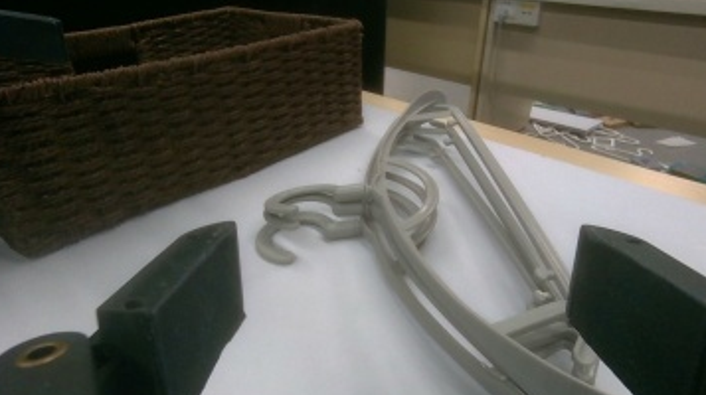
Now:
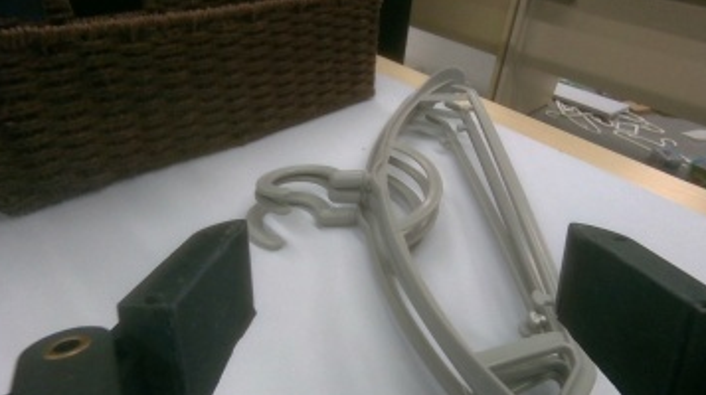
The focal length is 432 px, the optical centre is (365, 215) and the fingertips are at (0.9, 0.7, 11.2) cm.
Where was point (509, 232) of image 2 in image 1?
[506, 227]
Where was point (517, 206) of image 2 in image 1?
[511, 202]
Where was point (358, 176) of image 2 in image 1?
[359, 189]
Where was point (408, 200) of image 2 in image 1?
[407, 209]
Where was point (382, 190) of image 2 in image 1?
[384, 197]
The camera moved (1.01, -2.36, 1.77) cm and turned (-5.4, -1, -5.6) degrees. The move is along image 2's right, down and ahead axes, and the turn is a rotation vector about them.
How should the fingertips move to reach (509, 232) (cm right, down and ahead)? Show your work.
Match in image 1: (506, 227)
Lens distortion: small
Without the rotation = (506, 227) rotated by (5.4, 1, 5.6) degrees = (515, 200)
Disparity in y = 200 - 232 = -32 px
Pixels from centre = 200 - 215 = -15 px
Depth = (focal length · move down - pixels from centre · move ahead) / disparity = (432 · (-2.36) - (-15) · 1.77) / (-32) = (-1019.52 - (-26.55)) / (-32) = -992.97 / (-32) = 31.0 cm
Right of the camera = (x - centre x) · depth / focal length = (509 - 365) · 31.0 / 432 = 10.3 cm
Down from the camera = (y - centre y) · depth / focal length = (232 - 215) · 31.0 / 432 = 1.2 cm
Offset = (right, down, depth) - fingertips = (10.3, 1.2, 31.0) - (0.9, 0.7, 11.2) = (9.4, 0.5, 19.8) cm
Is that point where the fingertips would close? no
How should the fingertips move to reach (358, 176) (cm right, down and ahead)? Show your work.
Match in image 1: (359, 189)
Lens distortion: small
Without the rotation = (359, 189) rotated by (5.4, 1, 5.6) degrees = (371, 148)
Disparity in y = 148 - 176 = -28 px
Pixels from centre = 148 - 215 = -67 px
Depth = (focal length · move down - pixels from centre · move ahead) / disparity = (432 · (-2.36) - (-67) · 1.77) / (-28) = (-1019.52 - (-118.59)) / (-28) = -900.93 / (-28) = 32.2 cm
Right of the camera = (x - centre x) · depth / focal length = (358 - 365) · 32.2 / 432 = -0.5 cm
Down from the camera = (y - centre y) · depth / focal length = (176 - 215) · 32.2 / 432 = -2.9 cm
Offset = (right, down, depth) - fingertips = (-0.5, -2.9, 32.2) - (0.9, 0.7, 11.2) = (-1.4, -3.6, 21.0) cm
Is that point where the fingertips would close? no
